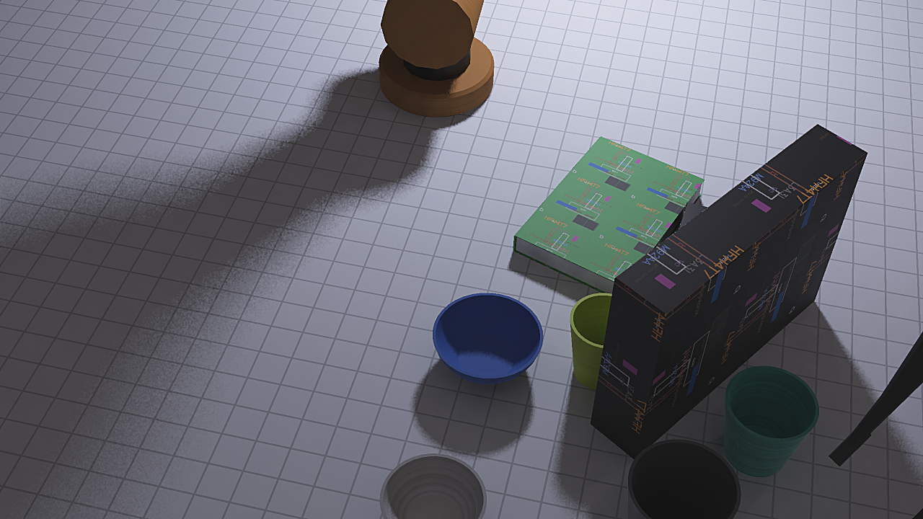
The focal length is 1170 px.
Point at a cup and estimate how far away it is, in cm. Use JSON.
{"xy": [766, 414], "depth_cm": 109.6}
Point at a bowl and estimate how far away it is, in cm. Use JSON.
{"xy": [487, 337], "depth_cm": 117.5}
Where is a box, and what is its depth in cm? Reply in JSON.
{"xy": [721, 288], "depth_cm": 99.1}
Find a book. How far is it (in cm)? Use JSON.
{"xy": [607, 214], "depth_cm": 127.0}
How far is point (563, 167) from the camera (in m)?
1.356
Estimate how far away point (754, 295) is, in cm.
106.7
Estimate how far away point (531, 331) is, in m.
1.154
